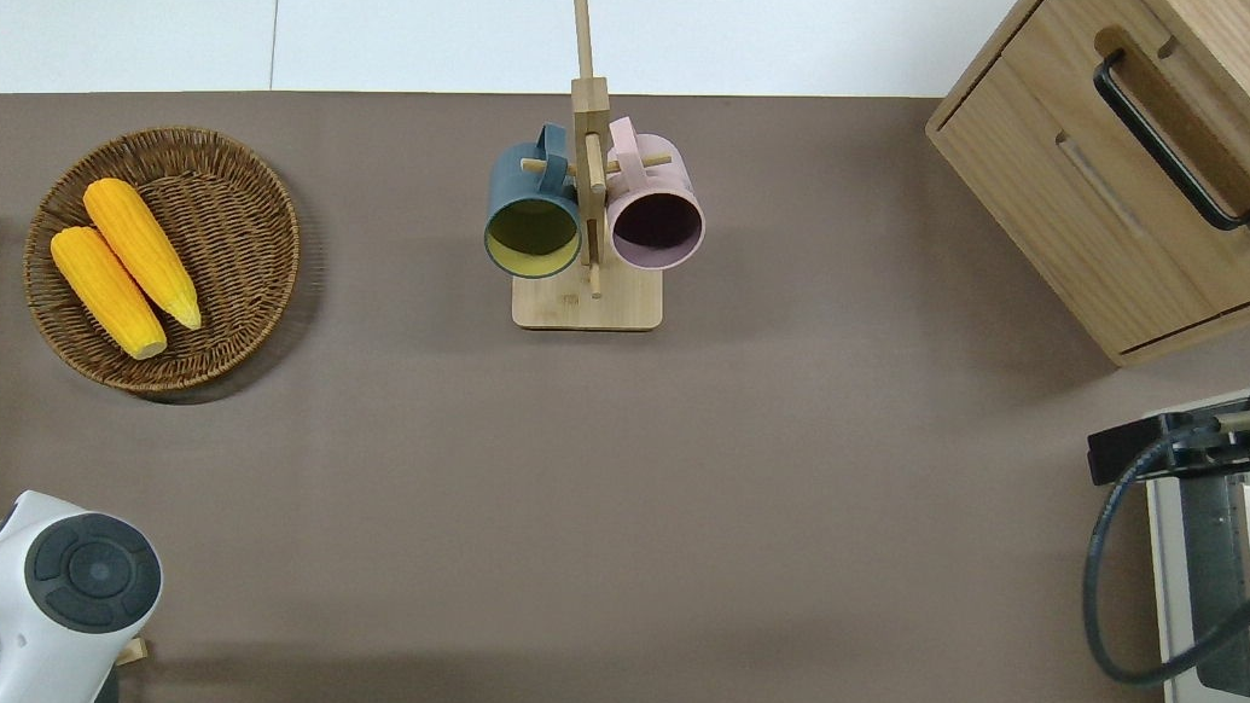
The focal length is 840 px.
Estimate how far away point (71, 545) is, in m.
0.448
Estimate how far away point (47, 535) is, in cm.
44.3
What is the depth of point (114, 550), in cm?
46.3
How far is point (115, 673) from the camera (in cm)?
48.6
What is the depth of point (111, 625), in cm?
44.7
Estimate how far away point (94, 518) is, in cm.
46.7
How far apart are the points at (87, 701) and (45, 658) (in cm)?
4.2
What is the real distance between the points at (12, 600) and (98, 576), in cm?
3.8
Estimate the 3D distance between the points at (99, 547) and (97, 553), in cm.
0.4
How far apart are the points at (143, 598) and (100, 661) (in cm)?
3.7
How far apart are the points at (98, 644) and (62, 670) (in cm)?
2.0
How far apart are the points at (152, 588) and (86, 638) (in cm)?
4.1
